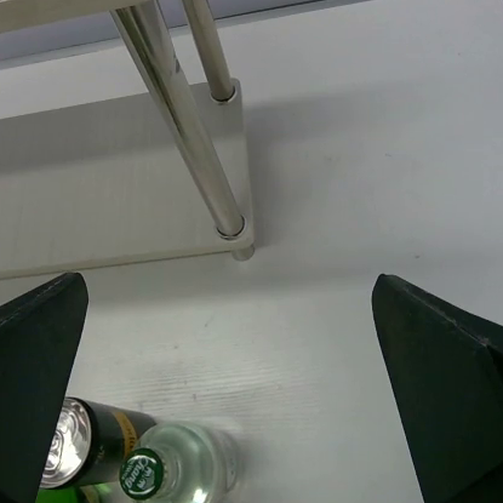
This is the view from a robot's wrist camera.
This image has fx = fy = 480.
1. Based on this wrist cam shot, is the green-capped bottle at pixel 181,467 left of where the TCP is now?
yes
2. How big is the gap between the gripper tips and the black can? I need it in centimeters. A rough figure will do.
22
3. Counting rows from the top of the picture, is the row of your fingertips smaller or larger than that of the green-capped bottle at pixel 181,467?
smaller
